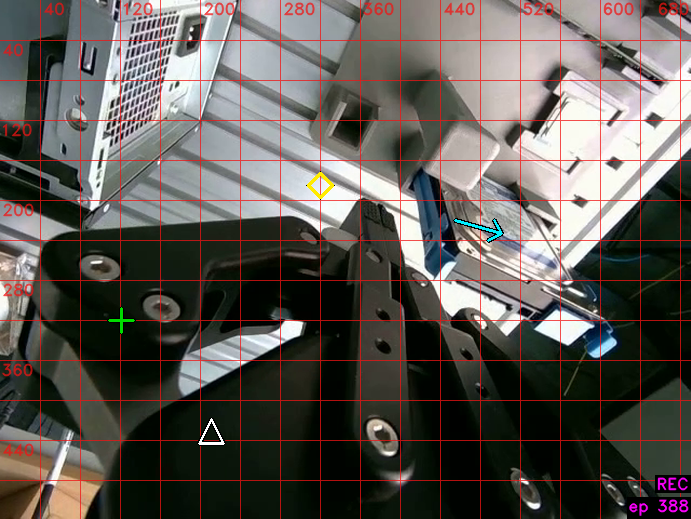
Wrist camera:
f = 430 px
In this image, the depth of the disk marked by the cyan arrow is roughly 10.4 inches.
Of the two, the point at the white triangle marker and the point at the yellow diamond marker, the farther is the point at the yellow diamond marker.
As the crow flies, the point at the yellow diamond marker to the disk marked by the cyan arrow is 6.7 inches.
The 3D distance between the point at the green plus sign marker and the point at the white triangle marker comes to 0.9 inches.
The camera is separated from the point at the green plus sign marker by 2.6 inches.
